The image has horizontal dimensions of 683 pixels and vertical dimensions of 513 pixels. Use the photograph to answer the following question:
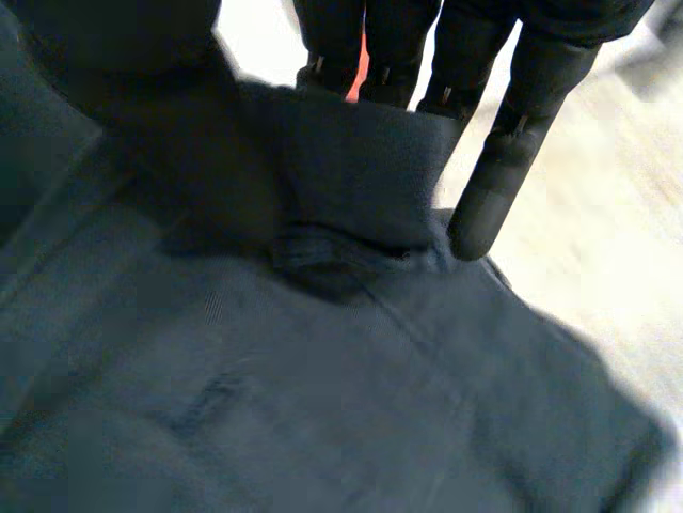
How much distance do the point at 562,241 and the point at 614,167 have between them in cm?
15.2

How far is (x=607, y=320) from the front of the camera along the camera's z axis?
0.597 metres

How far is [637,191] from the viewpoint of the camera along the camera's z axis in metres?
0.650

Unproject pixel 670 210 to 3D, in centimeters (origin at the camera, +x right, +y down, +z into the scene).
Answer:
(49.5, -6.4, 61.9)

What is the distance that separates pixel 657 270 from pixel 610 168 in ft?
0.614

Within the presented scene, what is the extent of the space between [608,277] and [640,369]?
13.5cm

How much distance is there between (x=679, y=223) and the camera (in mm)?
607

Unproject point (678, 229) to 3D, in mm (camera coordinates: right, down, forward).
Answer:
(495, -34, 605)

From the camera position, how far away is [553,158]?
73.5cm

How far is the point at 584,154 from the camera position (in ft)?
2.341

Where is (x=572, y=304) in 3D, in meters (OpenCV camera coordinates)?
(0.352, 0.076, 0.626)

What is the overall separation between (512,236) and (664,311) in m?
0.232

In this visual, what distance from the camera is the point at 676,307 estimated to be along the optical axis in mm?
568

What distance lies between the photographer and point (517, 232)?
2.326ft

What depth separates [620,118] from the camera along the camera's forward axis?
0.712 metres

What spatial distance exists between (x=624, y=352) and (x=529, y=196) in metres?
0.287

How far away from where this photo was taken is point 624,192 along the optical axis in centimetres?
65.9

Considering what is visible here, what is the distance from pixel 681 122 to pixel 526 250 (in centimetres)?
31.4
